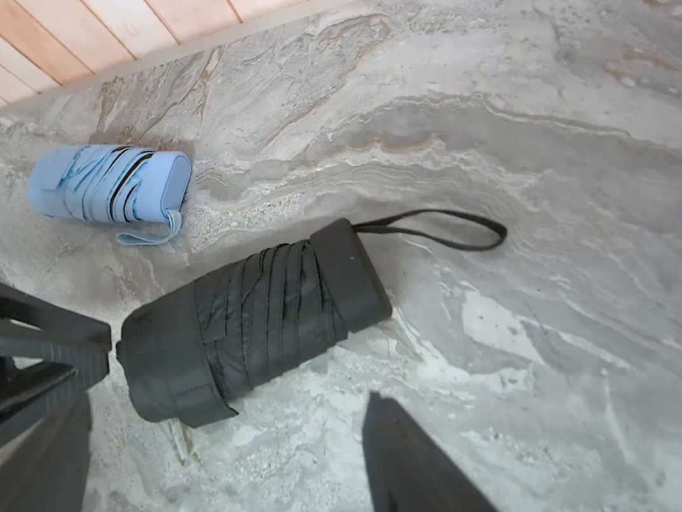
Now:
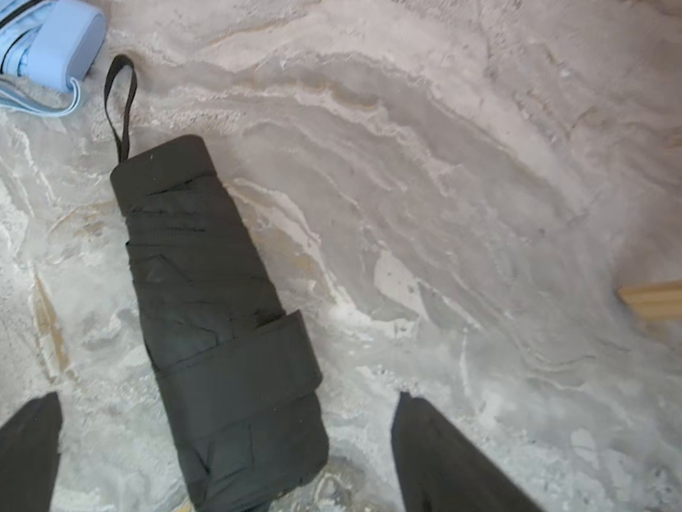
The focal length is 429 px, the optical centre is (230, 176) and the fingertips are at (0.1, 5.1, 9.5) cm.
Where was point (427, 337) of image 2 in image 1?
[548, 387]
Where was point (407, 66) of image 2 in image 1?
[456, 88]
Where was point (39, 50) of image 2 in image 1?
[142, 197]
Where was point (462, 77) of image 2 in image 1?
[526, 74]
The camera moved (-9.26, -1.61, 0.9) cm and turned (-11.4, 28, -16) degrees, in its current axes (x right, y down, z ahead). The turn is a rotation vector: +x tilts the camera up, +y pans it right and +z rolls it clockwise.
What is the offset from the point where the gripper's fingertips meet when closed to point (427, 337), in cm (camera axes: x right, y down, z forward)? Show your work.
Same point in image 1: (548, 387)
Lens distortion: small
With the camera's turn undone = (548, 387) rotated by (11.4, -28, 16) degrees = (244, 300)
Parallax in x = 244 - 427 = -183 px
Pixels from centre = 244 - 230 = 14 px
Depth = (focal length · move right - pixels from centre · move ahead) / parallax = (429 · (-9.26) - 14 · 0.9) / (-183) = (-3972.54 - 12.6) / (-183) = -3985.14 / (-183) = 21.8 cm
Right of the camera ≈ 10.0 cm
Down from the camera ≈ 7.6 cm
From the fingertips = (right, down, depth) - fingertips = (10.0, 7.6, 21.8) - (0.1, 5.1, 9.5) = (9.9, 2.5, 12.3) cm
If I closed now, would that point be between the fingertips? no
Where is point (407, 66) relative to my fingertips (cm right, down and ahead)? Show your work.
Same point in image 1: (456, 88)
Lens distortion: small
With the camera's turn undone = (456, 88) rotated by (11.4, -28, 16) degrees = (260, 46)
Parallax in x = 260 - 407 = -147 px
Pixels from centre = 260 - 230 = 30 px
Depth = (focal length · move right - pixels from centre · move ahead) / parallax = (429 · (-9.26) - 30 · 0.9) / (-147) = (-3972.54 - 27) / (-147) = -3999.54 / (-147) = 27.2 cm
Right of the camera ≈ 11.2 cm
Down from the camera ≈ -6.5 cm
From the fingertips = (right, down, depth) - fingertips = (11.2, -6.5, 27.2) - (0.1, 5.1, 9.5) = (11.1, -11.6, 17.7) cm
If I closed now, would that point be between the fingertips? no
